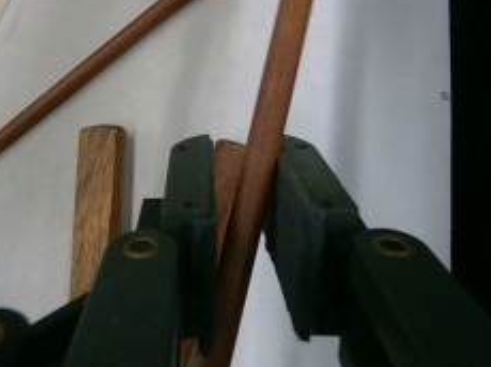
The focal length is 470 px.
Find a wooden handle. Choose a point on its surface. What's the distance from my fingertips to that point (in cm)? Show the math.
Where the fingertips would meet: pixel (240, 172), depth ≈ 11.4 cm
Wooden handle: pixel (101, 139), depth ≈ 15.9 cm
Forward = object depth - fingertip depth = 15.9 - 11.4 = 4.5 cm
Right of the fingertips ≈ -4.4 cm
Down from the fingertips ≈ -0.8 cm
Total distance = √(forward² + right² + down²) = √(4.5² + (-4.4)² + (-0.8)²) = 6.3 cm
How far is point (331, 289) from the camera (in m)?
0.073
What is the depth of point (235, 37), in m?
0.174
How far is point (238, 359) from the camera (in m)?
0.142
